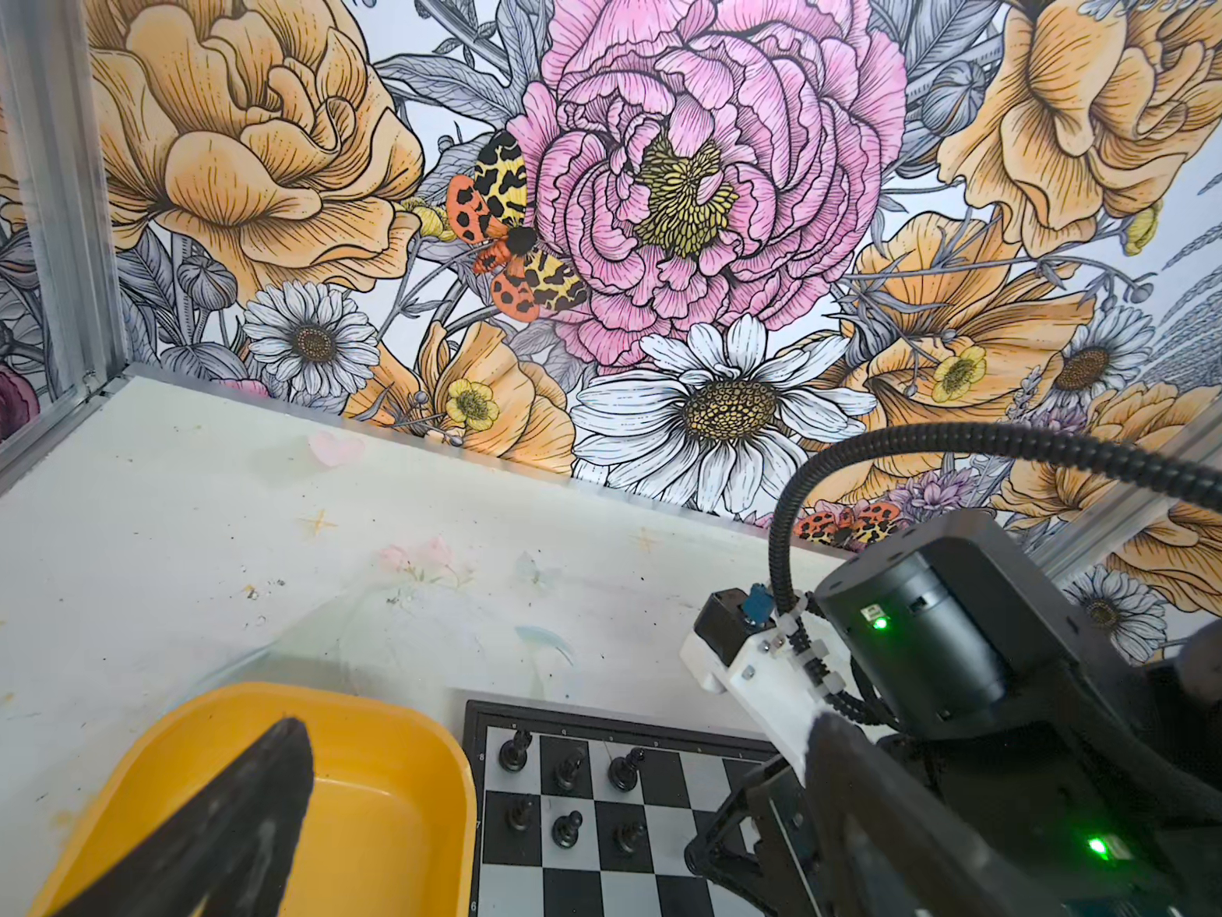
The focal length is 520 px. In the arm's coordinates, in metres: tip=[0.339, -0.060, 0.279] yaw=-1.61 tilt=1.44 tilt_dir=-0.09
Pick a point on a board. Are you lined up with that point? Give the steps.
Board: pixel (547, 887)
Going straight down, the gripper lands: below the image
Offset right in the image ~ 0.082 m
Offset up in the image ~ 0.063 m
Image right, in the arm's axes = (cos(yaw), sin(yaw)) = (cos(-1.61), sin(-1.61)) = (-0.039, -0.999)
Image up, in the arm's axes = (-sin(yaw), cos(yaw)) = (0.999, -0.039)
Move = offset right * image right + offset up * image up = 0.082 * (-0.039, -0.999) + 0.063 * (0.999, -0.039) = (0.060, -0.084) m
Goal = tip + move = (0.339, -0.060) + (0.060, -0.084) = (0.399, -0.144) m
Distance to move = sqrt(0.060**2 + (-0.084)**2) = 0.103 m
Lined up (within 0.02 m)? 0.103 >= 0.02, so no
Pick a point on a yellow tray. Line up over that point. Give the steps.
Yellow tray: pixel (381, 874)
Going straight down, the gripper lands: below the image
Offset right in the image ~ -0.008 m
Offset up in the image ~ 0.064 m
Image right, in the arm's axes = (cos(yaw), sin(yaw)) = (cos(-1.61), sin(-1.61)) = (-0.039, -0.999)
Image up, in the arm's axes = (-sin(yaw), cos(yaw)) = (0.999, -0.039)
Move = offset right * image right + offset up * image up = -0.008 * (-0.039, -0.999) + 0.064 * (0.999, -0.039) = (0.064, 0.005) m
Goal = tip + move = (0.339, -0.060) + (0.064, 0.005) = (0.403, -0.055) m
Distance to move = sqrt(0.064**2 + 0.005**2) = 0.064 m
Lined up before moving (within 0.02 m)? 0.064 >= 0.02, so no
